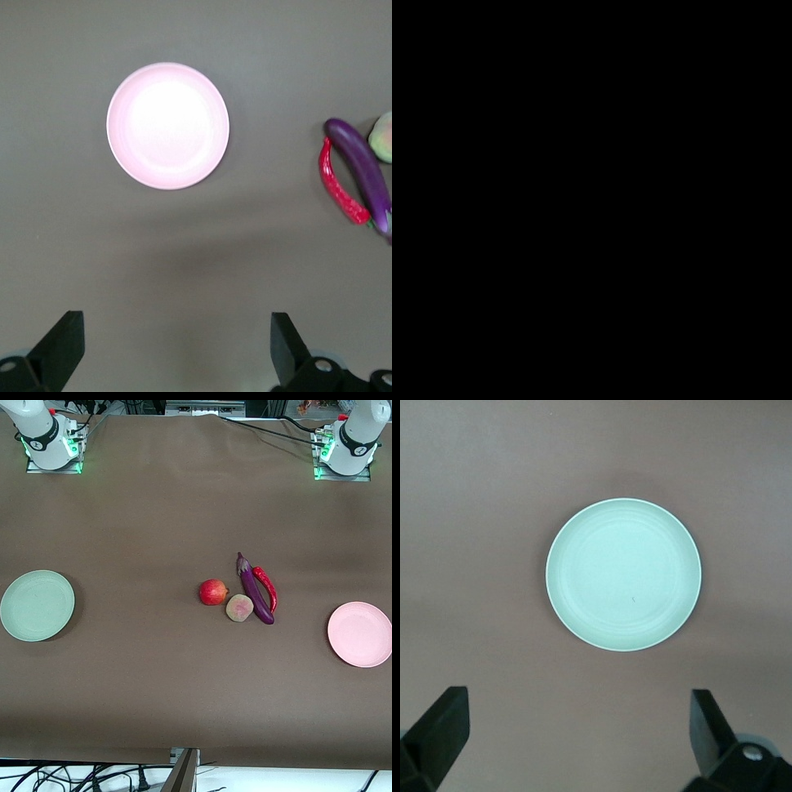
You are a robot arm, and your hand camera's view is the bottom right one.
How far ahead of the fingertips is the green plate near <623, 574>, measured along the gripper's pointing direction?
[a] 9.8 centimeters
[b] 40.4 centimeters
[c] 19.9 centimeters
[b]
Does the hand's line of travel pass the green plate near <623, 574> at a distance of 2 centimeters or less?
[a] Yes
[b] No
[b]
